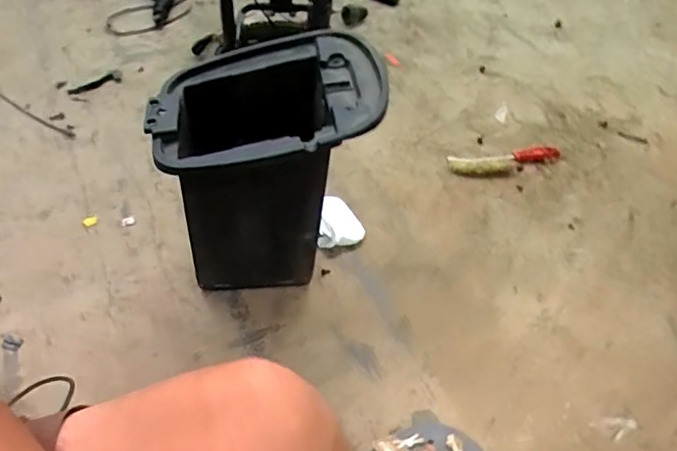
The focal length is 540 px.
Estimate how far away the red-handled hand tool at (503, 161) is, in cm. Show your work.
Edge pixels: (448, 168), (560, 155)
Physical span across the view ≈ 22.9 cm
Span in pixels = sqrt((560 - 448)^2 + (168 - 155)^2) = 113 px
Depth = focal length * physical span / span in pixels = 540 * 22.9 / 113 = 109.4 cm
